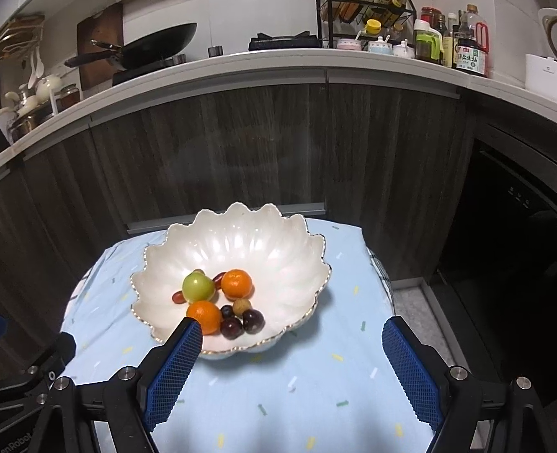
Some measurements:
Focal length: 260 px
Estimate the camera's range to the spot at pixel (224, 143). Relative to the camera, the spot at pixel (224, 143) sits at a depth of 573 millimetres.
Is the spot at pixel (175, 127) more distant from the camera than 400 millimetres? Yes
Estimate how far from the lens the spot at pixel (369, 107) is. The spot at pixel (369, 107) is at a depth of 526 millimetres.
Is the spot at pixel (368, 376) set back farther from the camera than the spot at pixel (381, 90)? No
I'd like the distance from the camera to the spot at pixel (364, 97). The depth of the spot at pixel (364, 97) is 512 millimetres.
Between the spot at pixel (224, 143) and the spot at pixel (369, 107), how far is it? The real-world distance between the spot at pixel (369, 107) and the spot at pixel (224, 143) is approximately 344 millimetres.
